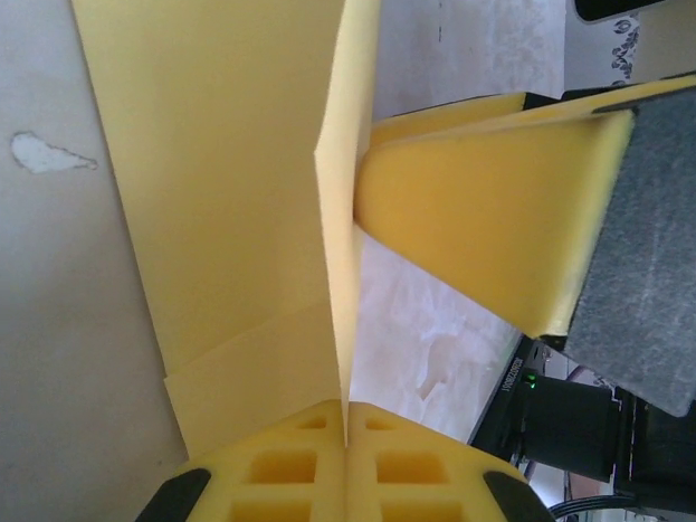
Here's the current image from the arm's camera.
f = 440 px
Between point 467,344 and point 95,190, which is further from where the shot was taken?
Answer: It's point 467,344.
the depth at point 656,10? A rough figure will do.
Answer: Maybe 114 mm.
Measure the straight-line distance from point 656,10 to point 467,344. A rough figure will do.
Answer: My estimate is 171 mm.
